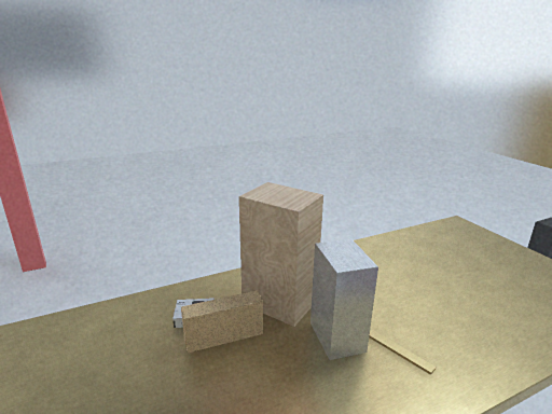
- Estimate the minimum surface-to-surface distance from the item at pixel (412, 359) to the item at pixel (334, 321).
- 0.021m
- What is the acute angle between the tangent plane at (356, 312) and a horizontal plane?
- 90°
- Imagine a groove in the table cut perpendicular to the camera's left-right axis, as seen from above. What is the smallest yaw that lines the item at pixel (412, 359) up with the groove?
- 44°
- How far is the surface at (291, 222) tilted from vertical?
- 0°
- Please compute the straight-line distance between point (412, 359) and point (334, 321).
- 0.170m
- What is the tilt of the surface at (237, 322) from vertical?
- 0°
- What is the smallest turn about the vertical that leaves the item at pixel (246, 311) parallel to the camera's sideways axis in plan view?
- 21°
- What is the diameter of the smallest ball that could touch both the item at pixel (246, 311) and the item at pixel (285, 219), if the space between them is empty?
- 0.030m
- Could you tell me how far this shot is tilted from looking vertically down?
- 67°
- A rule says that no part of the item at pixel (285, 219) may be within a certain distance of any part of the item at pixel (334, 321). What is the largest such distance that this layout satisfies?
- 0.022m
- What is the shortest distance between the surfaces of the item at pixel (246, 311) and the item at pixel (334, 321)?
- 0.102m
